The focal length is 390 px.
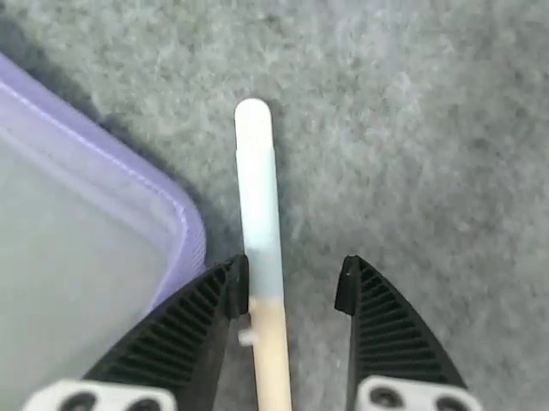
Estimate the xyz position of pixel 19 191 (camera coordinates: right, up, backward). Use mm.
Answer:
(-86, 5, -126)

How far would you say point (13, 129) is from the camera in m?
0.12

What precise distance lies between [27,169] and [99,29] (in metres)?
0.05

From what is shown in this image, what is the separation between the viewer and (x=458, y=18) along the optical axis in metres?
0.12

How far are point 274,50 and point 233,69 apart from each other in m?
0.01

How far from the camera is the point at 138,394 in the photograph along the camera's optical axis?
0.07 metres

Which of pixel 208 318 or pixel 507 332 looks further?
pixel 507 332

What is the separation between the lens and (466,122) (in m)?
0.13

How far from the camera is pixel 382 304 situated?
10.4 cm

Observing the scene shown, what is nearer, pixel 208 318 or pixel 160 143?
pixel 208 318

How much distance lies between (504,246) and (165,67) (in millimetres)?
131

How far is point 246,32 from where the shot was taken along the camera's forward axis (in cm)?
12.0

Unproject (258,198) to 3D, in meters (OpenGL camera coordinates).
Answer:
(-0.008, 0.003, -0.124)

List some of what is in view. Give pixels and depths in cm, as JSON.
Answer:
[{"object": "pen", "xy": [256, 189], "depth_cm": 12.4}]

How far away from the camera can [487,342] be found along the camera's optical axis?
14.7 centimetres

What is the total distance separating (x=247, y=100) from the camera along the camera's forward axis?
12.0 centimetres

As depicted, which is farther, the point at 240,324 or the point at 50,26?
the point at 240,324

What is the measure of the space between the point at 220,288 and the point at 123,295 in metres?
0.04
